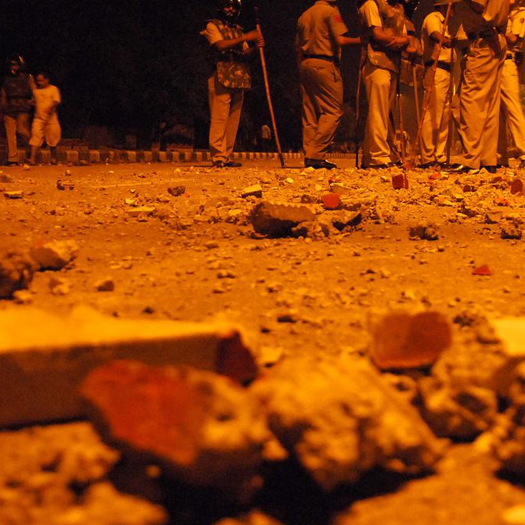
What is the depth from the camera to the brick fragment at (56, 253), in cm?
333.6
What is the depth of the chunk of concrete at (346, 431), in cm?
155.5
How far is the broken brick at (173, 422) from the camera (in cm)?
138.8
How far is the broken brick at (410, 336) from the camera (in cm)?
195.1
